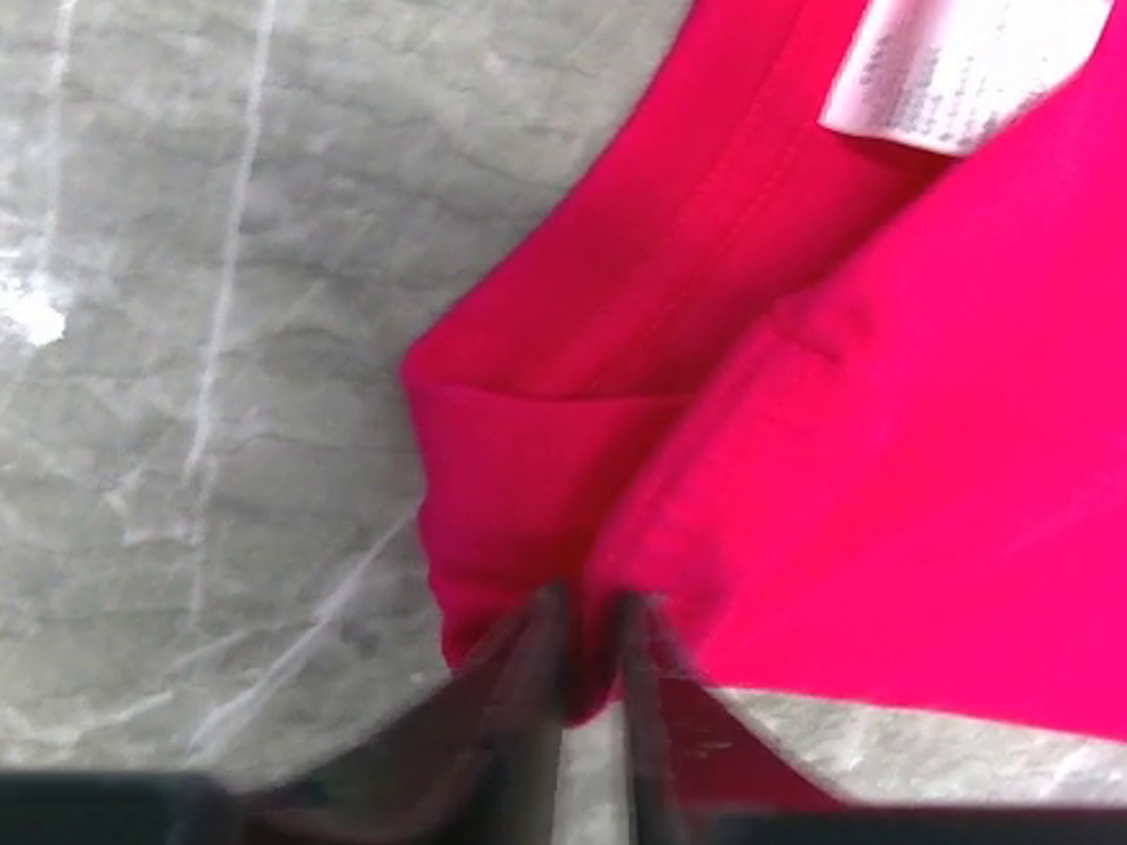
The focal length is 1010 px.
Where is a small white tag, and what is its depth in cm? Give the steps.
Pixel: (958, 47)
Edges: (856, 38), (1065, 81)
Apparent size = sqrt((1065 - 856)**2 + (81 - 38)**2) = 213 px
True size ~ 3.3 cm
Depth = focal length * true size / apparent size = 1010 * 3.3 / 213 = 15.6 cm
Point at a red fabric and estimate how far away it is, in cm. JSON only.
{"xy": [1056, 430], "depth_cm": 21.5}
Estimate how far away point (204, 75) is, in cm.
13.1
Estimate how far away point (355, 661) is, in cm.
17.4
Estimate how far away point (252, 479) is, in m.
0.15
